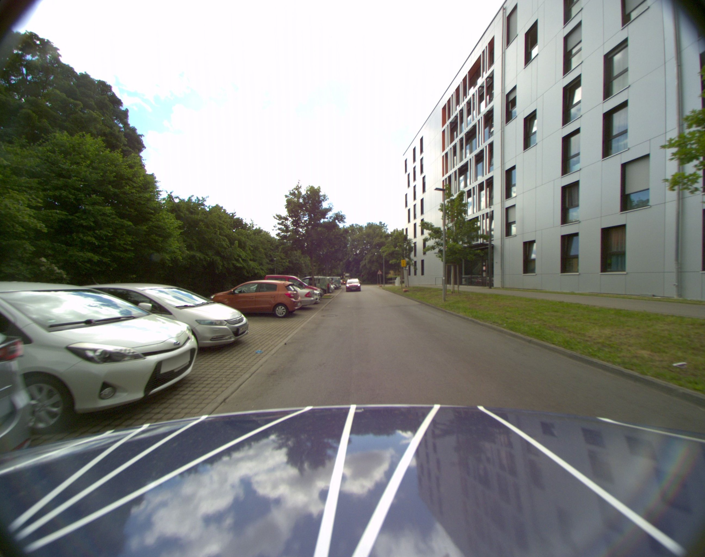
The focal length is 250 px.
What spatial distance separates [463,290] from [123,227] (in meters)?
20.1

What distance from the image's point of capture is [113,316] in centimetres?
376

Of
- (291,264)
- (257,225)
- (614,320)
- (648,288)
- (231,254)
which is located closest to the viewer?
(614,320)

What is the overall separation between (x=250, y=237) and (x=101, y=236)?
17.2 metres

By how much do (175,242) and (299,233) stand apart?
25.8 ft

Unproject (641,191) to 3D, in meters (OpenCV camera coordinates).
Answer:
(12.67, -3.97, 10.91)

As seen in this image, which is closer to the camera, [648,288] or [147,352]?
[147,352]

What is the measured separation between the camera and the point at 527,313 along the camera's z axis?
8.43m

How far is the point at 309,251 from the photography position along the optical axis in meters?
19.7

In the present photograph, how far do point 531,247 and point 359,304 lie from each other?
1246 cm

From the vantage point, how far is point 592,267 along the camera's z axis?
12681mm

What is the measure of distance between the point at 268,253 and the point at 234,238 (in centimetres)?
979

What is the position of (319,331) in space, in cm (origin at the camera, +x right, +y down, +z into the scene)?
(-113, 163, 804)

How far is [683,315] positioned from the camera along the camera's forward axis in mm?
6549

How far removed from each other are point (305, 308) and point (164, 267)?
9.43 meters

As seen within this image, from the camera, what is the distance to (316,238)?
60.9ft

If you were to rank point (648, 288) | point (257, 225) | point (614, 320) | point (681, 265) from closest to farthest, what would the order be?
point (614, 320), point (681, 265), point (648, 288), point (257, 225)

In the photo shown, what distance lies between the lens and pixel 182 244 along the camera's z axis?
1548 centimetres

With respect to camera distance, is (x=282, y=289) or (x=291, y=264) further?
(x=291, y=264)

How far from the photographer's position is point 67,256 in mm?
9888

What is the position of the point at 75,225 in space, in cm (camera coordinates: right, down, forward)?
(-1080, -215, 960)

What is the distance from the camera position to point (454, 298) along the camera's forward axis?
14.0 m

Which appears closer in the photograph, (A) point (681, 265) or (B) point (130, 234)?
(A) point (681, 265)
